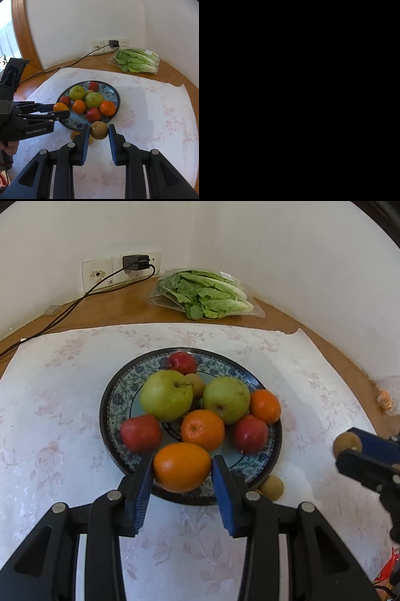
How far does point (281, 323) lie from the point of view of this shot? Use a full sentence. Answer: Point (281, 323) is at a depth of 443 millimeters.
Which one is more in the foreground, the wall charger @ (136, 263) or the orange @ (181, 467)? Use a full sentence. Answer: Looking at the wall charger @ (136, 263) and the orange @ (181, 467), the camera sits closer to the orange.
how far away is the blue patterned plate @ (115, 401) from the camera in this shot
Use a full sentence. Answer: The estimated depth of the blue patterned plate @ (115, 401) from the camera is 162 millimeters.
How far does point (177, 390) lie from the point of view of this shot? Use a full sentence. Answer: In this image, the depth of point (177, 390) is roughly 144 millimeters.
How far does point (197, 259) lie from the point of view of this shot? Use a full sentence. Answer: The depth of point (197, 259) is 549 millimeters.
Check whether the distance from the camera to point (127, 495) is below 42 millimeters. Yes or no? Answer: No
